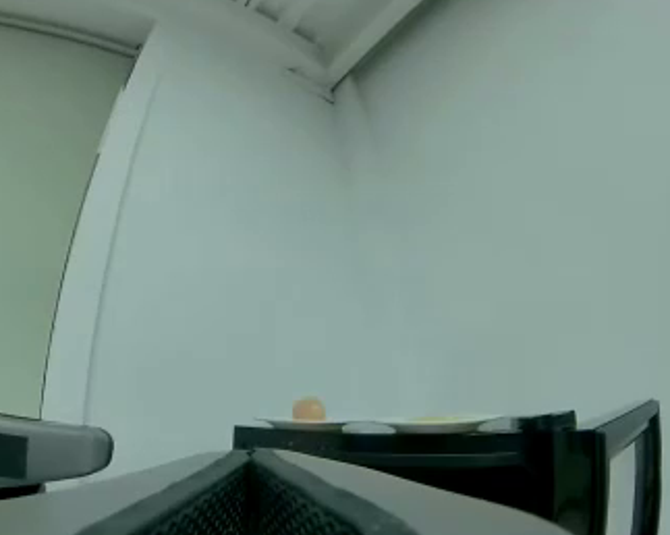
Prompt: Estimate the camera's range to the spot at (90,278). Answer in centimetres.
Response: Somewhere near 62 centimetres.

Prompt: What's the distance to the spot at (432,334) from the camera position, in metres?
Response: It's 1.11 metres away.

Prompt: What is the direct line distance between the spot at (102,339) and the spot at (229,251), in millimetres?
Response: Approximately 459 millimetres.

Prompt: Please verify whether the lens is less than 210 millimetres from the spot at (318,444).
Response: No

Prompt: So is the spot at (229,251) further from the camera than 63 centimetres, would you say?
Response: Yes

